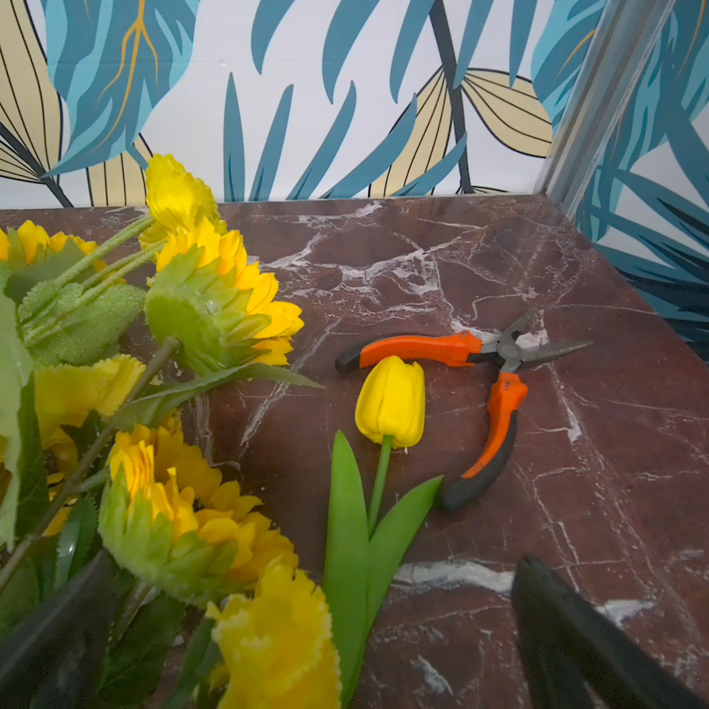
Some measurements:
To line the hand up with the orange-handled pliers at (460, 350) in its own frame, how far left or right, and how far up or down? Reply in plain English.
In the end effector's frame, pointing the fingers straight at the orange-handled pliers at (460, 350) calls for a shift of 9.2 centimeters to the right and 2.4 centimeters down.
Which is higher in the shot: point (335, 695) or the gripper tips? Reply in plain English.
The gripper tips are higher in the shot.
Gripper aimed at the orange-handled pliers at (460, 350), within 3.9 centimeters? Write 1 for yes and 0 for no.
0
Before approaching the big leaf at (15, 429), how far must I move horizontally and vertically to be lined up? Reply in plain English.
The alignment correction needed for the big leaf at (15, 429) in the end effector's frame is 10.2 centimeters to the left and 0.4 centimeters up.
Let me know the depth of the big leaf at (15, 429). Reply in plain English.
The big leaf at (15, 429) has a depth from the camera of 13.7 centimeters.
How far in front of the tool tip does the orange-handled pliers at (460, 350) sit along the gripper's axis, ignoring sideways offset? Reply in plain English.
The forward distance from the fingertips along the approach axis to the orange-handled pliers at (460, 350) is 16.0 centimeters.
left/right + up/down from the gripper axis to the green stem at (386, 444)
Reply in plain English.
The in-plane displacement from the gripper axis to the green stem at (386, 444) amounts to 3.7 centimeters to the right and 4.4 centimeters down.
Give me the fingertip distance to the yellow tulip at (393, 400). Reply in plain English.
Measured at the fingertips, my distance to the yellow tulip at (393, 400) is 12.1 centimeters.
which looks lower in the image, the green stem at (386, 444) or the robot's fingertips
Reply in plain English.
The robot's fingertips are lower in the image.
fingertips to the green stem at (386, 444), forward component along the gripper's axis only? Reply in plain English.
Measured along the approach axis, the fingertips are short of the green stem at (386, 444) by 9.9 centimeters.
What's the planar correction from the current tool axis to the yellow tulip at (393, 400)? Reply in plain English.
Aligning the claw with the yellow tulip at (393, 400) in the gripper frame takes 4.1 centimeters to the right and 2.6 centimeters down.
